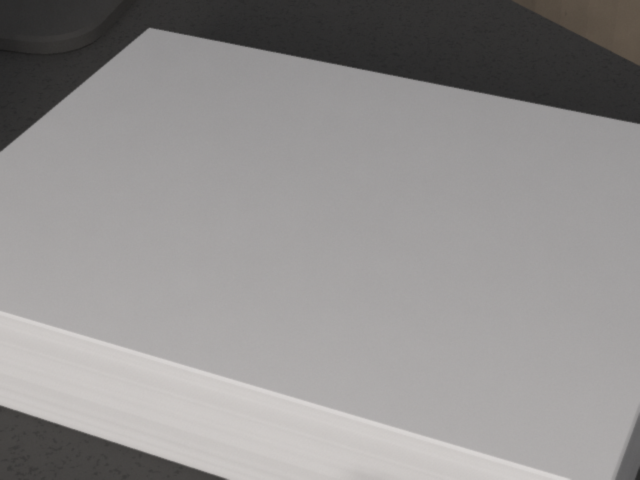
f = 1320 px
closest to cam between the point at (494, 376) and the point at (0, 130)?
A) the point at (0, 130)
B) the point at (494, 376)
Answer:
B
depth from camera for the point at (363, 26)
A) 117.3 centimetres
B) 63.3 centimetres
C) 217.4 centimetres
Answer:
B
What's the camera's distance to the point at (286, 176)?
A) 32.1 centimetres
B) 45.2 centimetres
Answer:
B
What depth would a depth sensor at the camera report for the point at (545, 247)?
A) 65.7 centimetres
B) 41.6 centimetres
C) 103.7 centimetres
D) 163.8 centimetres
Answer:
B
